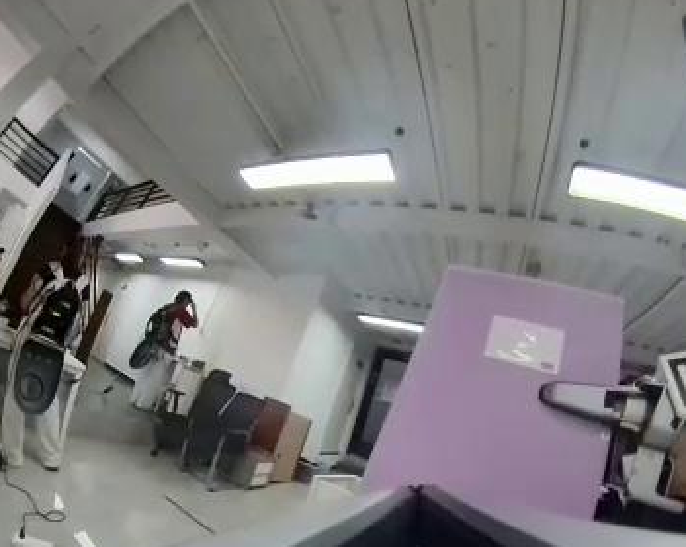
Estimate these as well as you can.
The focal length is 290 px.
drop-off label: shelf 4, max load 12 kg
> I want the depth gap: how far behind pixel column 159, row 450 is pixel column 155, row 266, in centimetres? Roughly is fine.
317
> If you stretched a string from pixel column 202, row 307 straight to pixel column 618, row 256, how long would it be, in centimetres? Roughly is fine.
543
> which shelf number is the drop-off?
The drop-off is shelf 4.
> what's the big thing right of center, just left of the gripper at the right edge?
It's a large purple box-like object with a pale label on it.
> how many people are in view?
There are two people in view.
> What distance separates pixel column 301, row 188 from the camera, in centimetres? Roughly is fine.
291
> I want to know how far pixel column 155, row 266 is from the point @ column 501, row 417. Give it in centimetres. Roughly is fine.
702
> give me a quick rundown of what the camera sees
It's a tilted view of a white indoor workspace with a corrugated ceiling and long bright lights. A large purple box-like object with a pale label is in the foreground next to a gripper. Two people wearing dark packs stand on the left, with dark chairs and brown panels further back.
